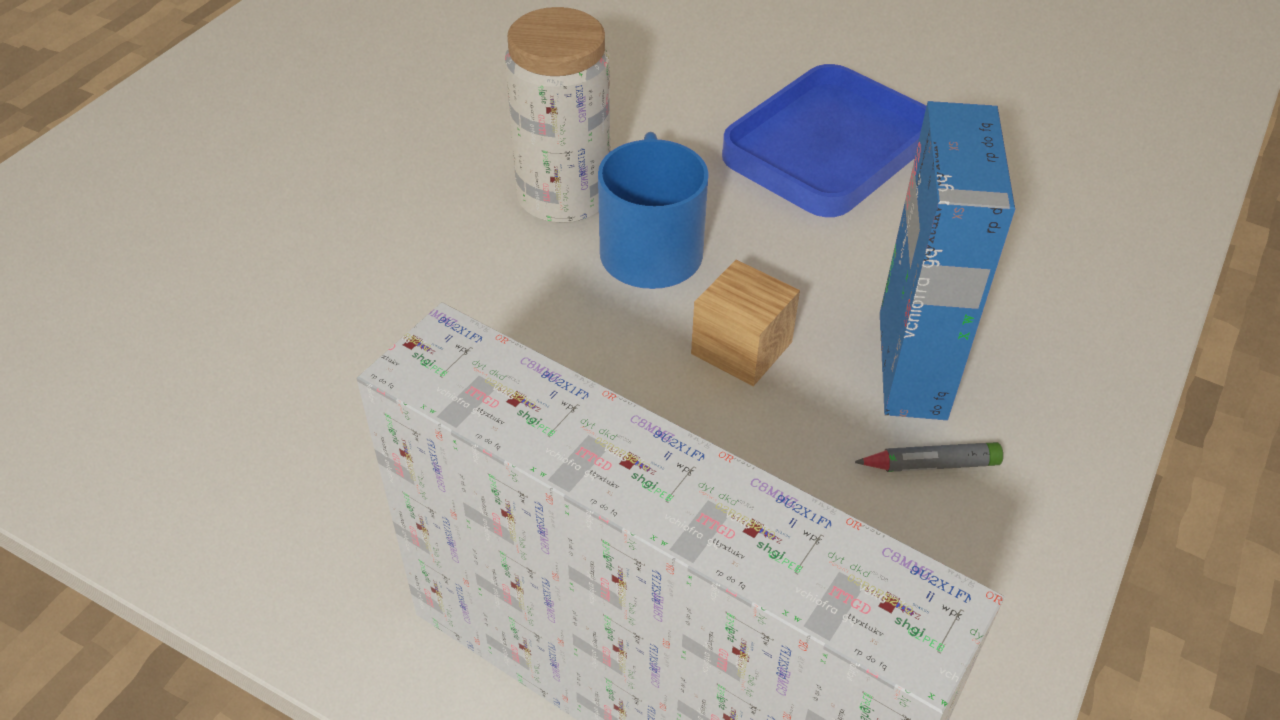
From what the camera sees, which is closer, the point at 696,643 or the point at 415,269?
the point at 696,643

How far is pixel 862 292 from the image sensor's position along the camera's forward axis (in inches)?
34.30

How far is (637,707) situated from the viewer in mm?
584

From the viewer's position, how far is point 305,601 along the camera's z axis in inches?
27.25

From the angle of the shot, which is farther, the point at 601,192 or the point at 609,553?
the point at 601,192

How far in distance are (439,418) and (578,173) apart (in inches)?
15.81

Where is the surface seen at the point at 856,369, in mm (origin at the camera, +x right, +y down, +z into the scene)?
(150, 7, 820)

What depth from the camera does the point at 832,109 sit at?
101.9cm

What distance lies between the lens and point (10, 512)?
2.403ft

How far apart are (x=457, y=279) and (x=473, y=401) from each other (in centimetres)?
36.7

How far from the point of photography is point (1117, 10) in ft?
3.727

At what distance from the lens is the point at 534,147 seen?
34.02 inches

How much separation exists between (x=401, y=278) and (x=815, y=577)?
50.2cm

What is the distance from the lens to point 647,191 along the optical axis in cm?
90.0

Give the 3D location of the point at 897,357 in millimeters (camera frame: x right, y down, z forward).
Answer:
(165, -2, 755)

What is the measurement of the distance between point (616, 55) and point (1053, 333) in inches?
18.50

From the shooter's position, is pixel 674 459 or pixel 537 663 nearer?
pixel 674 459
